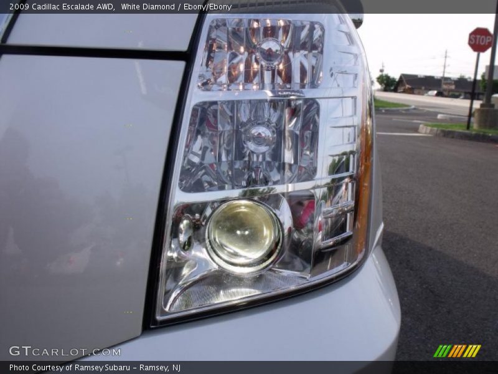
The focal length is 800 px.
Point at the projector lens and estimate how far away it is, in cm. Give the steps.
Location: (243, 236)
Opposite edges: (209, 220), (277, 251)
Span in pixels = sqrt((277 - 209)^2 + (251 - 220)^2) = 75 px
True span: about 7.5 cm
Depth = focal length * true span / span in pixels = 800 * 7.5 / 75 = 80.0 cm
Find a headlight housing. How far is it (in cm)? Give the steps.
Location: (267, 164)
Opposite edges: (227, 308), (309, 14)
Span in pixels = sqrt((309 - 227)^2 + (308 - 14)^2) = 305 px
True span: about 30.5 cm
Depth = focal length * true span / span in pixels = 800 * 30.5 / 305 = 80.0 cm
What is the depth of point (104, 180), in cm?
78.1
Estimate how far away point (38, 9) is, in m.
0.792
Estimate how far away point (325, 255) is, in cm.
80.5
